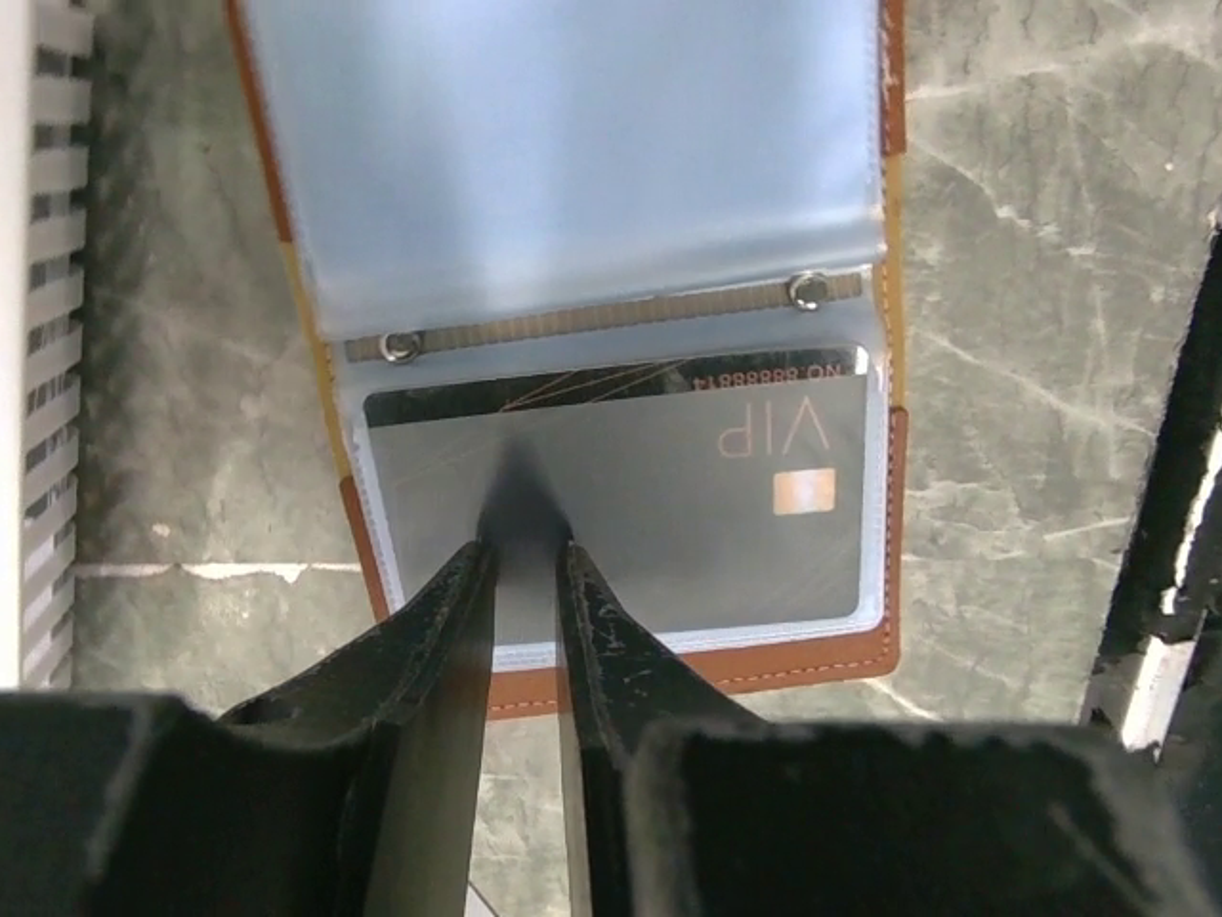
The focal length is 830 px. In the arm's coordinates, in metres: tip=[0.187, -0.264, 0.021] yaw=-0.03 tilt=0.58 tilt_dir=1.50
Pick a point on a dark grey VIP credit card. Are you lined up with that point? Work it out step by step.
Dark grey VIP credit card: at (669, 516)
Spot straight below the gripper: (526, 546)
Error right in the image ≈ 0.027 m
Error up in the image ≈ 0.006 m
Image right, in the arm's axes = (cos(yaw), sin(yaw)) = (cos(-0.03), sin(-0.03)) = (1.000, -0.030)
Image up, in the arm's axes = (-sin(yaw), cos(yaw)) = (0.030, 1.000)
Move = error right · image right + error up · image up = 0.027 · (1.000, -0.030) + 0.006 · (0.030, 1.000) = (0.027, 0.005) m
Goal = tip + move = (0.187, -0.264) + (0.027, 0.005) = (0.214, -0.259) m
Length of the move = √(0.027² + 0.005²) = 0.027 m
Lined up (within 0.02 m)? 0.027 ≥ 0.02, so no
